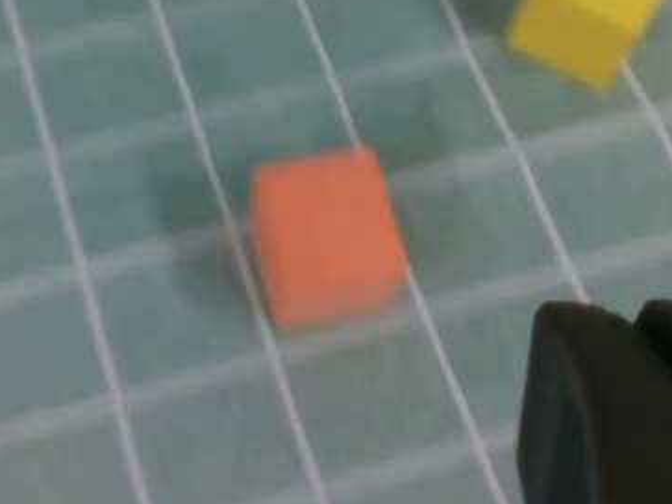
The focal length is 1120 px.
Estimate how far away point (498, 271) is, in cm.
34.7
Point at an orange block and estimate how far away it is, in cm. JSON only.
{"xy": [323, 221], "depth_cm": 31.6}
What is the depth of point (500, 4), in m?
0.389
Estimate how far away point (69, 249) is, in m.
0.352
